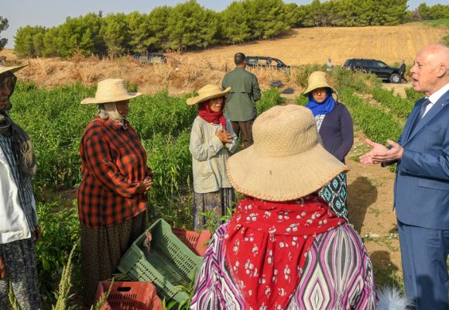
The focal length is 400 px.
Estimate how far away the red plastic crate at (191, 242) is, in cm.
332.2
